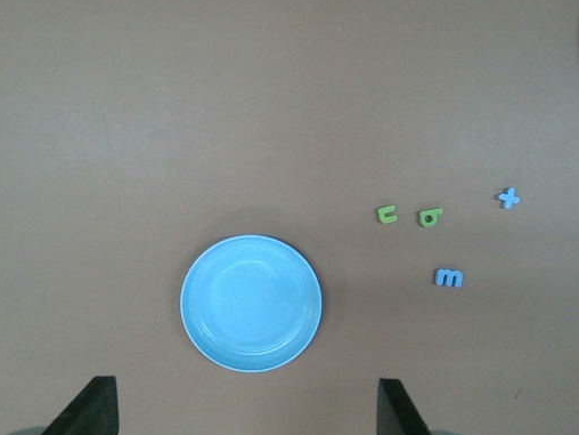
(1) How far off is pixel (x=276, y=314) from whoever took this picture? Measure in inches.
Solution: 25.1 inches
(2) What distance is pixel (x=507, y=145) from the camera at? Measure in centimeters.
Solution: 63.8 centimeters
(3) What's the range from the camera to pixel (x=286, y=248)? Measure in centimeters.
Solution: 61.5 centimeters
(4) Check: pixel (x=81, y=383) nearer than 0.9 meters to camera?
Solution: yes
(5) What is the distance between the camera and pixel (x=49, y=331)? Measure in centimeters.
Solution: 63.2 centimeters
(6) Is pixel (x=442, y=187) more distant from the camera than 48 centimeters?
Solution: yes
